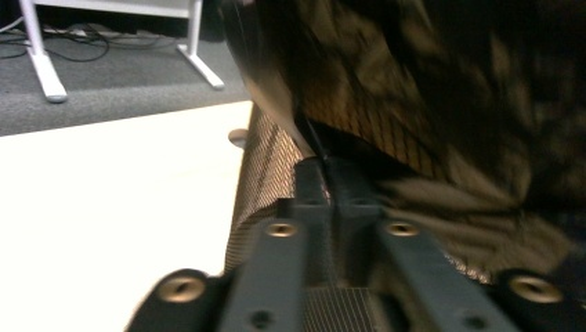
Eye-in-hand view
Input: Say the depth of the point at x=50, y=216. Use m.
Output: 0.274 metres
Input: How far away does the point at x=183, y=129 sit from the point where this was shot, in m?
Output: 0.418 metres
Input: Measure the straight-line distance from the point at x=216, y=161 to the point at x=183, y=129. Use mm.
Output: 73 millimetres
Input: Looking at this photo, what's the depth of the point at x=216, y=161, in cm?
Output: 39.4 centimetres
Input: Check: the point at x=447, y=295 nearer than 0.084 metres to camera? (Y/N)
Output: Y
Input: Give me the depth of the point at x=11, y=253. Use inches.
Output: 9.6 inches
